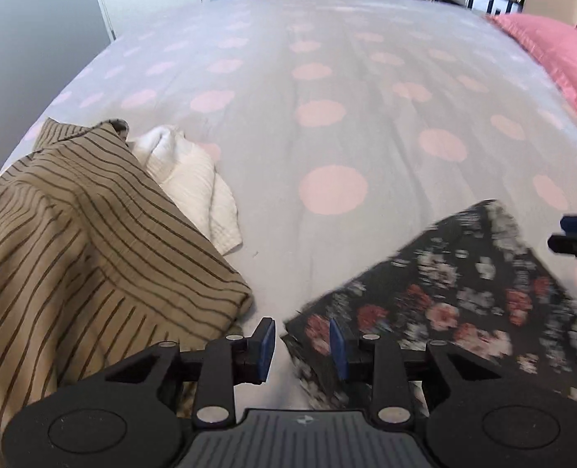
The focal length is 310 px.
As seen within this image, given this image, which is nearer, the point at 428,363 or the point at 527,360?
the point at 428,363

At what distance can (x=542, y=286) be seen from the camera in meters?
0.192

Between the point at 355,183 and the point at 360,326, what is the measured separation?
166 mm

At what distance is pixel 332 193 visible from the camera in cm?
30.3

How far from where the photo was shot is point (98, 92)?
0.521 m

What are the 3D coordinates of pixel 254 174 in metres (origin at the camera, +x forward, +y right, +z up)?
(0.322, -0.036, 0.063)

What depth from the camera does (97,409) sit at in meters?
0.052

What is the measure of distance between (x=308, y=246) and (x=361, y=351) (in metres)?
0.175

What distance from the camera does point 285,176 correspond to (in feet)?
1.050

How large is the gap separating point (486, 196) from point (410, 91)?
0.231 m

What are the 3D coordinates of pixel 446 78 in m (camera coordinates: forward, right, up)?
(0.488, 0.301, 0.308)

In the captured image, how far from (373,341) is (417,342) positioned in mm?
109

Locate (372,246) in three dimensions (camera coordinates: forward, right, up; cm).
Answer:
(26.6, 7.4, -1.1)

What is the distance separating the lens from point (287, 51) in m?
0.530

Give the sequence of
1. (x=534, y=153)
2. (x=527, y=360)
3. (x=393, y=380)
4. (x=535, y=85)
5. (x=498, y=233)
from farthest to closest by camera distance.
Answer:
(x=535, y=85)
(x=534, y=153)
(x=498, y=233)
(x=527, y=360)
(x=393, y=380)

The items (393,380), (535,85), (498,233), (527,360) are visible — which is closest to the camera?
(393,380)

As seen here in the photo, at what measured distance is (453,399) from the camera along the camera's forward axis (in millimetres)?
56

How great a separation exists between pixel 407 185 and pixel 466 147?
142mm

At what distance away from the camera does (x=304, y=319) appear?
193 millimetres

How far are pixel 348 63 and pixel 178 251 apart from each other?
0.465m

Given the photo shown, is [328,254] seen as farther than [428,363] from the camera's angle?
Yes

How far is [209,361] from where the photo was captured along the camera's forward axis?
0.270 ft
